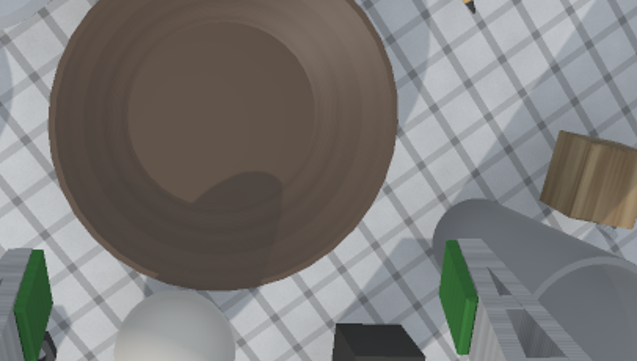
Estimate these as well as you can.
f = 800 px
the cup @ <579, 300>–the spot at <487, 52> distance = 12.5 cm
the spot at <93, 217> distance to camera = 35.9 cm
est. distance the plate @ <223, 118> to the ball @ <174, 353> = 11.0 cm
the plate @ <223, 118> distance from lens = 38.1 cm
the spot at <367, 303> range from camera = 43.1 cm
